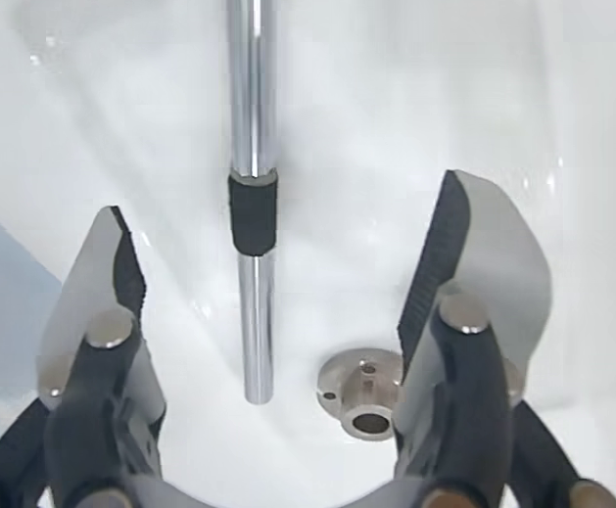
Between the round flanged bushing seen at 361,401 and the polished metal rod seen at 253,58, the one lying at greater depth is the round flanged bushing.
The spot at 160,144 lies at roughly 19.3 cm from the camera.
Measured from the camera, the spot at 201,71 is 17.0 cm away.
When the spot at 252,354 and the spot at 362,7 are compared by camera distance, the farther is the spot at 252,354.
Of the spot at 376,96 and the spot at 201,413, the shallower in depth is the spot at 376,96.
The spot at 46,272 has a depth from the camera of 24.9 cm.
